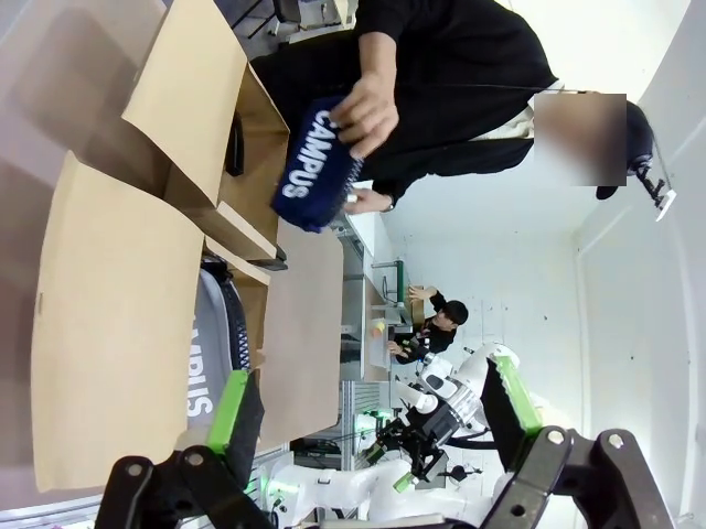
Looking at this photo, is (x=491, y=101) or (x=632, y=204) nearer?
(x=491, y=101)

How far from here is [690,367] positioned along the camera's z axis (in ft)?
5.932

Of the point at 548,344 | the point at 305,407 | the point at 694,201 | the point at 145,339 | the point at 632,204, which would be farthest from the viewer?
the point at 548,344

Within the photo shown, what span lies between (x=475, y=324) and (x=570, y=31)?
256.0 centimetres

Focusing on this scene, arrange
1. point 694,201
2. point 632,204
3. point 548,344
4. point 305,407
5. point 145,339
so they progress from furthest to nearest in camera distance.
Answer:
point 548,344 → point 632,204 → point 694,201 → point 305,407 → point 145,339

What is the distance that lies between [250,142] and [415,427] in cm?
57.9

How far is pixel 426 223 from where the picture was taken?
3.636 metres

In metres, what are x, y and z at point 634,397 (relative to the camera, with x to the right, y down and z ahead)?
(2.144, 0.966, 2.402)

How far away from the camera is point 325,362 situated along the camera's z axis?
1094 millimetres

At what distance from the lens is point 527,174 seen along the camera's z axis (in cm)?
280.8

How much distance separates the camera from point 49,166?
0.945ft

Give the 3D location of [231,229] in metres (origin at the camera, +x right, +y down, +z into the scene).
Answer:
(-0.147, -0.049, 0.469)

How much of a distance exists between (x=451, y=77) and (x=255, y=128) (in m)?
0.387

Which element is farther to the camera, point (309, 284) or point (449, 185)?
point (449, 185)

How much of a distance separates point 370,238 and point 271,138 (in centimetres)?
129.4

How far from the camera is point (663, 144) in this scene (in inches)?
78.99

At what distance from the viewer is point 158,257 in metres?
0.336

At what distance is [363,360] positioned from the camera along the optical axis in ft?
7.194

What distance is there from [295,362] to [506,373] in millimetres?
804

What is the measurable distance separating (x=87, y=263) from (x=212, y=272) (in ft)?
0.639

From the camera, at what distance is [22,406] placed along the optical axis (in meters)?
0.246

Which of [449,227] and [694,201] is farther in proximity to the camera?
[449,227]

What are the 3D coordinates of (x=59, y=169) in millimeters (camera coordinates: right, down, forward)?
(-280, -96, 300)
